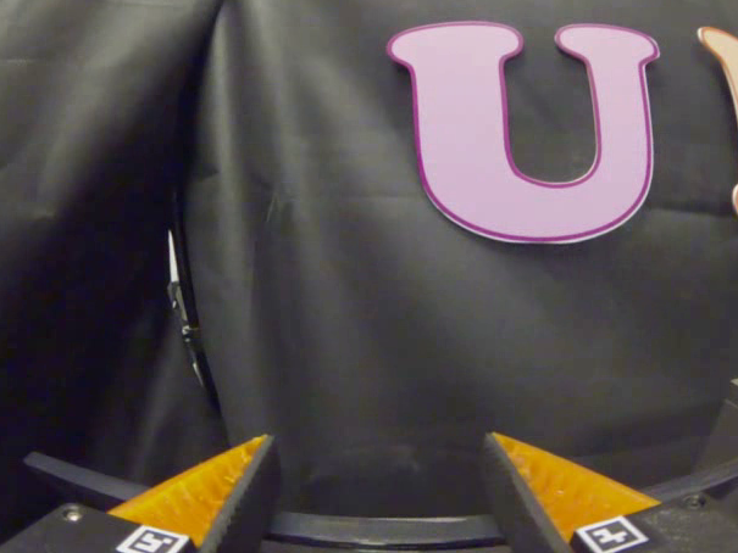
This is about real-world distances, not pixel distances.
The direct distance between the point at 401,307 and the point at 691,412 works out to forty-five centimetres.
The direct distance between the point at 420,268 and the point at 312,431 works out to twenty-six centimetres.
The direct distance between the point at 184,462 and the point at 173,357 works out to thirteen centimetres.
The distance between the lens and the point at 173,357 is thirty-seven centimetres.
